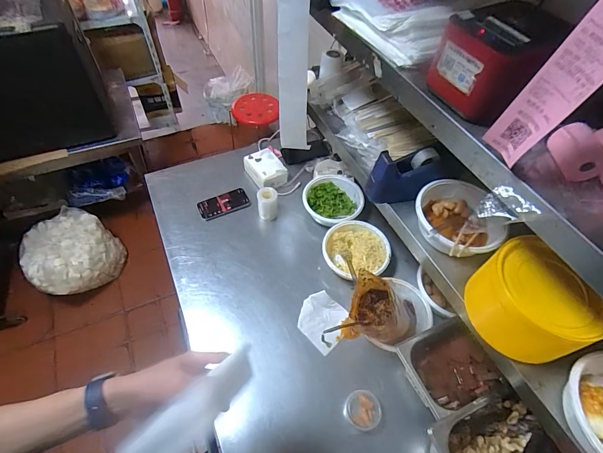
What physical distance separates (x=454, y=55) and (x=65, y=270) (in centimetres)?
171.7

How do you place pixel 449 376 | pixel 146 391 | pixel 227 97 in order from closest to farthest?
1. pixel 146 391
2. pixel 449 376
3. pixel 227 97

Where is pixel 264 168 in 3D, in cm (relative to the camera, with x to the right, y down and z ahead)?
(-11.5, -17.8, 104.8)

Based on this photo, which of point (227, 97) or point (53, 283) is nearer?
point (53, 283)

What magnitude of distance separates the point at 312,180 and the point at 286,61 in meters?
0.334

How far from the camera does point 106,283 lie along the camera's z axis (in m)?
1.754

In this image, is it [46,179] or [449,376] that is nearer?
[449,376]

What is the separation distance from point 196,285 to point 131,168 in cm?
122.9

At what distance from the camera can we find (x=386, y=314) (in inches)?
30.14

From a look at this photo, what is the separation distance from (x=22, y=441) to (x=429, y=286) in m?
0.779

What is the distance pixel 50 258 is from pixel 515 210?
1799 mm

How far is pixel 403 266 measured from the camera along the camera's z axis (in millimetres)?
906

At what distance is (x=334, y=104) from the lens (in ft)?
2.938

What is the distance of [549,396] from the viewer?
0.531 metres

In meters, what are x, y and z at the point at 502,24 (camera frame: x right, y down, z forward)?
(0.270, -0.271, 0.459)

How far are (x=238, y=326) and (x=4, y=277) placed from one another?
4.918 ft

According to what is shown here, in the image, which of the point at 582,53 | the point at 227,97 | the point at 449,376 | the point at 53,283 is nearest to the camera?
the point at 582,53

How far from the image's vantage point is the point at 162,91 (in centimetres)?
248.0

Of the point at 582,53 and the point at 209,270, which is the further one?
the point at 209,270

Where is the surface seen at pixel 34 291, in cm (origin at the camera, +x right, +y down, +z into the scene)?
(-129.3, 31.4, 165.3)

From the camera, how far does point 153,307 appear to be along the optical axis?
5.574ft

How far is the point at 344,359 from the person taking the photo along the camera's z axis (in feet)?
2.537

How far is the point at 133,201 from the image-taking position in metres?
1.949
